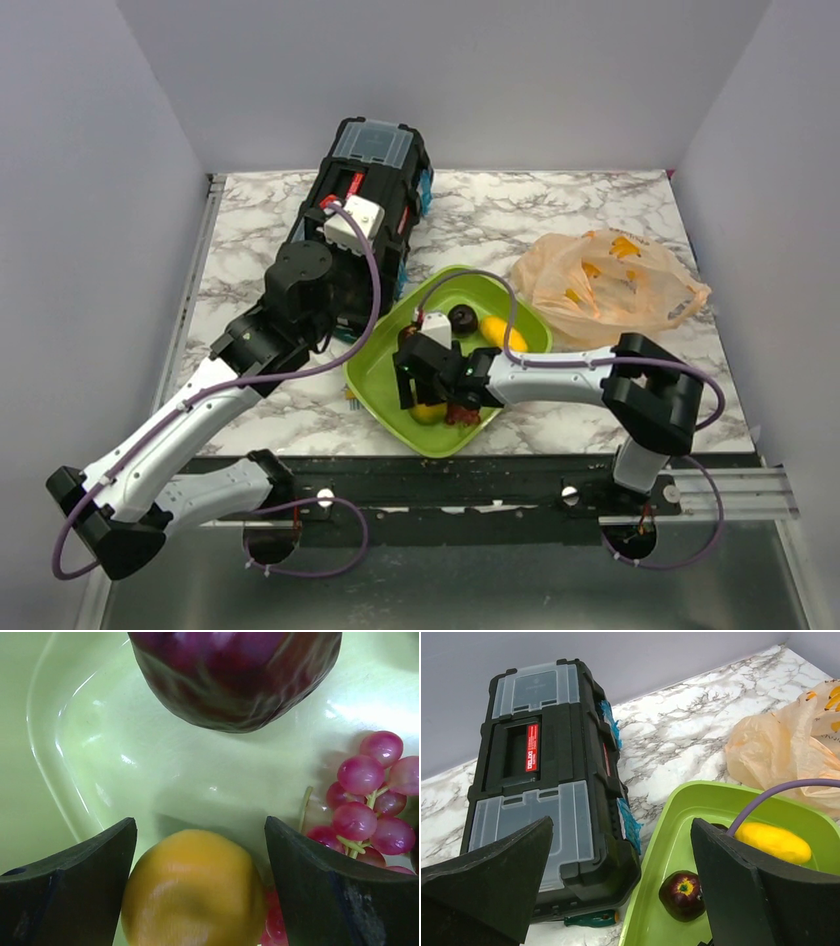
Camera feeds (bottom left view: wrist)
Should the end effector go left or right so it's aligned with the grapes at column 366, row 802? right
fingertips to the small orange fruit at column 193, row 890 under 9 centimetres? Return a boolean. True
